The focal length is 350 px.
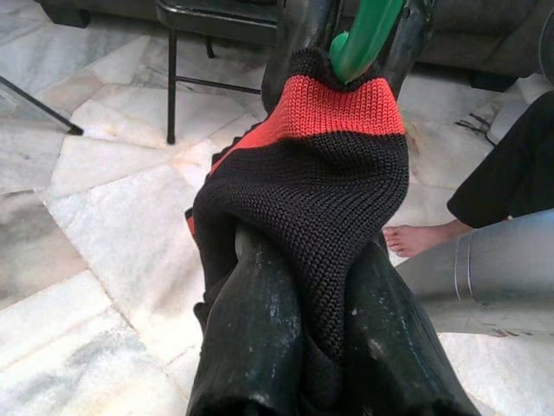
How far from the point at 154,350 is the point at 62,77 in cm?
93.4

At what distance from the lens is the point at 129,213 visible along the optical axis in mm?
880

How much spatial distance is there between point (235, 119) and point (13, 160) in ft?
2.056

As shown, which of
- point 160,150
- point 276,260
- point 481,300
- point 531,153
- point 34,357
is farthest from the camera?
point 160,150

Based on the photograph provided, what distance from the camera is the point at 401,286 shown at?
0.063 metres

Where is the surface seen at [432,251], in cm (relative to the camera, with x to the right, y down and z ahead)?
(15.1, 4.1, 33.6)

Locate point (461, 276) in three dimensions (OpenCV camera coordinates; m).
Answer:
(0.158, 0.057, 0.294)

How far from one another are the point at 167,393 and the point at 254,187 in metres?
0.746

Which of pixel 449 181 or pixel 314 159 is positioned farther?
pixel 449 181

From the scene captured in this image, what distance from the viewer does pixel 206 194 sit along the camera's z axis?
98 mm

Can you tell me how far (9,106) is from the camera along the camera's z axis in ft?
3.377

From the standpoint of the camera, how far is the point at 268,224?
69mm

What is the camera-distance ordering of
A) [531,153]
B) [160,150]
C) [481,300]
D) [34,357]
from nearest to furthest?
[481,300] < [531,153] < [34,357] < [160,150]

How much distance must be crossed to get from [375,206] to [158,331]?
2.552 ft

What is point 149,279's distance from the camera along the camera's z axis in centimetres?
80.1

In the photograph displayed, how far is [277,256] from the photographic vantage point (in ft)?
0.220

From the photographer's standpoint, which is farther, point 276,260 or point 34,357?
point 34,357

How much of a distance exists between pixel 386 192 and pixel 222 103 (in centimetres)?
111.4

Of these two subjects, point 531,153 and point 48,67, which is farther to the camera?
point 48,67

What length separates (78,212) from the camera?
0.867 meters

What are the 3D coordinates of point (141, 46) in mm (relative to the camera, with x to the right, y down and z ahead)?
(-485, -582, 1218)

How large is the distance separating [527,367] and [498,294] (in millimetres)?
746

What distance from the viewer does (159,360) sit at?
0.717 metres
